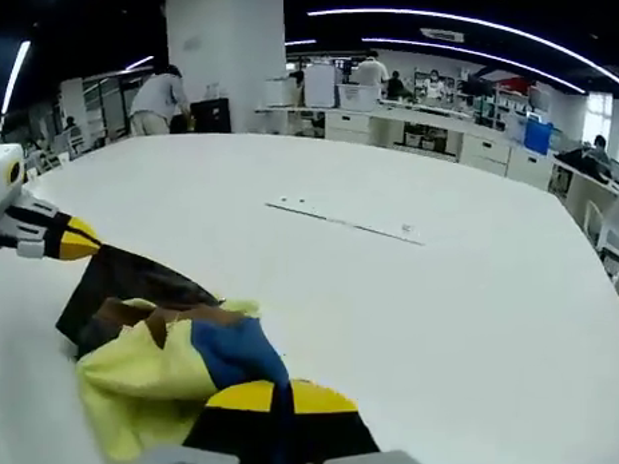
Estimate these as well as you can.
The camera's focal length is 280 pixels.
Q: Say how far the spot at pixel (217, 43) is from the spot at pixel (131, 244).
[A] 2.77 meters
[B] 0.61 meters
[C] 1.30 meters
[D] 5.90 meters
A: A
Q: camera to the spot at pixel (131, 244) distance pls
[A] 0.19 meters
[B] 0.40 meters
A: B
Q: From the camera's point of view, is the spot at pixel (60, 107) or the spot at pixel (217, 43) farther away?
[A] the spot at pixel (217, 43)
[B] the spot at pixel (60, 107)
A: B
